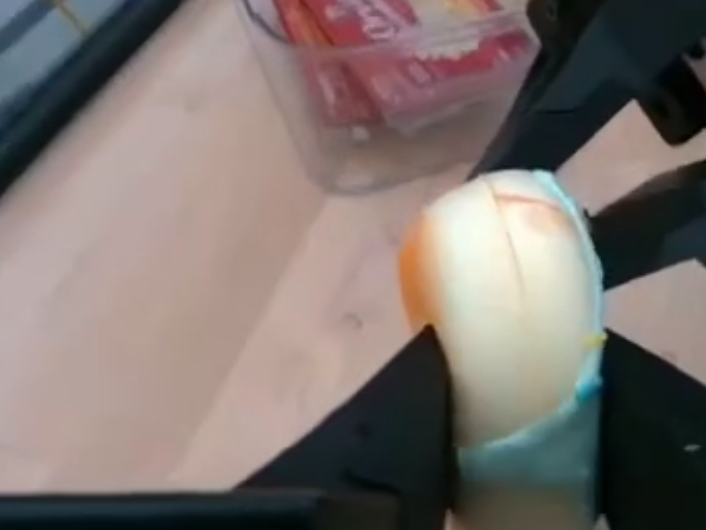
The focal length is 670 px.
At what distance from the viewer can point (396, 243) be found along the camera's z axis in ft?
1.106

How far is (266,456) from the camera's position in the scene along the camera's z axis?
11.28 inches

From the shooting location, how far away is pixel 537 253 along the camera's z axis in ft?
0.303

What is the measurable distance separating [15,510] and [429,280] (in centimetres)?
6.7

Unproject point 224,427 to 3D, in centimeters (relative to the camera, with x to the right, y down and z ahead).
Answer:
(-5.2, 6.8, 29.5)

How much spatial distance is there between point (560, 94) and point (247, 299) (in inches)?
9.05

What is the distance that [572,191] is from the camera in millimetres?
345

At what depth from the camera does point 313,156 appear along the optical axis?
14.39 inches

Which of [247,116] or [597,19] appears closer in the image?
[597,19]

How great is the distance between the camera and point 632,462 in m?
0.079

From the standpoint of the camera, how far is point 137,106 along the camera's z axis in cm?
40.1

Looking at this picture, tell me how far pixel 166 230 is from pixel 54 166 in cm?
8.0

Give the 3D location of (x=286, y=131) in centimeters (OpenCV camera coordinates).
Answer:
(-3.6, -7.5, 38.3)

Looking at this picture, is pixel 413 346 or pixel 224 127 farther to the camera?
pixel 224 127

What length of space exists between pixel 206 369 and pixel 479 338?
0.236 metres

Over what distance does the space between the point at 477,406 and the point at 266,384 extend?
0.223 m

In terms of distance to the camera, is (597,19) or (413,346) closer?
(413,346)

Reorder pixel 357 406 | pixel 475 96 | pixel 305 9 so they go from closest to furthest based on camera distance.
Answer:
pixel 357 406
pixel 475 96
pixel 305 9

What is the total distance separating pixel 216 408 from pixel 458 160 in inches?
6.91

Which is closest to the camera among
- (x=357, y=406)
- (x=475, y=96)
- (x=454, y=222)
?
(x=357, y=406)

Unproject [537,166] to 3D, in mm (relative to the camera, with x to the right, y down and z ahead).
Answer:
(34, -18, 121)

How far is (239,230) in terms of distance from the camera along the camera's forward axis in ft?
1.144

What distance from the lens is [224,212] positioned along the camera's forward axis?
356mm
